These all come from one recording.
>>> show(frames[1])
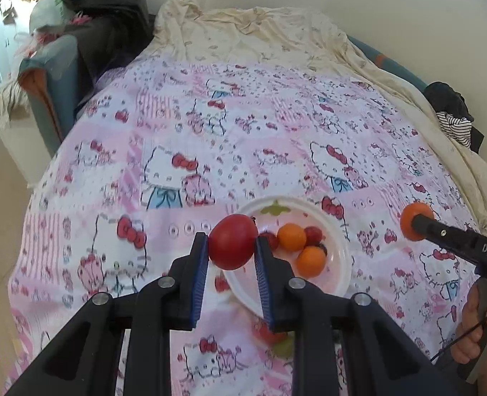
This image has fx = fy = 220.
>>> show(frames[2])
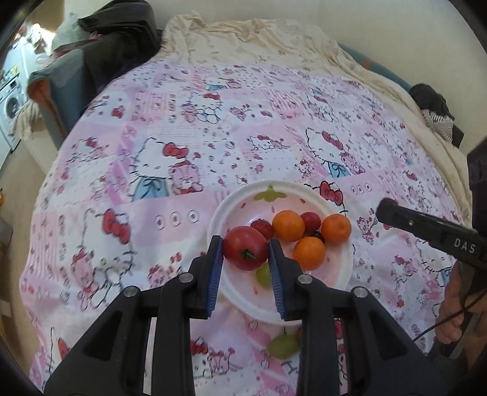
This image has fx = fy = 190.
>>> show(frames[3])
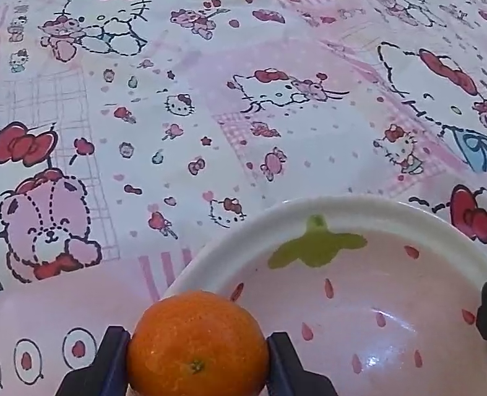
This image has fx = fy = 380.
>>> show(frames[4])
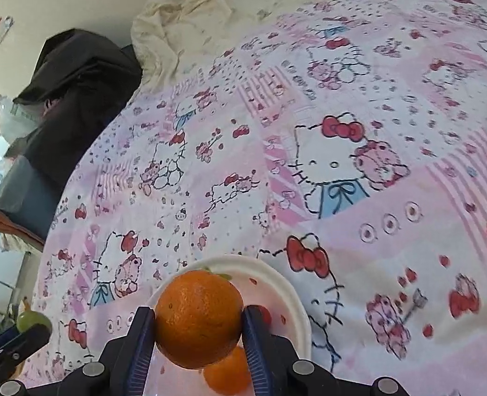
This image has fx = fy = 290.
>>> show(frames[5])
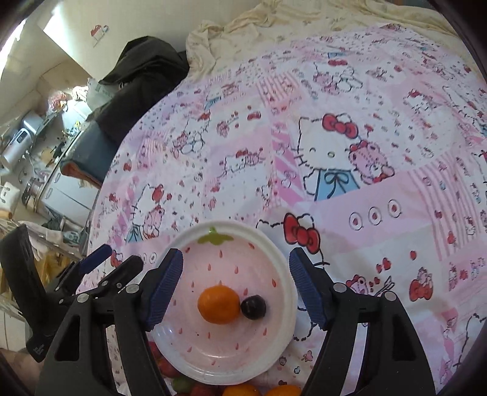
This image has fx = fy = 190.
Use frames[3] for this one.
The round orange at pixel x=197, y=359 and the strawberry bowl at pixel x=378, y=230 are 12.1 cm apart.
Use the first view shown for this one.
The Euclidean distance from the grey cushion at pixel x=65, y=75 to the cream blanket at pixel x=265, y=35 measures 111.0 cm.
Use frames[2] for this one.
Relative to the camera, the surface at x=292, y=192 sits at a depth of 27.6 cm.
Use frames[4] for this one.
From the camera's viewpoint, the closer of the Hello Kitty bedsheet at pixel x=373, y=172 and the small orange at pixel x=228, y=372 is the small orange.
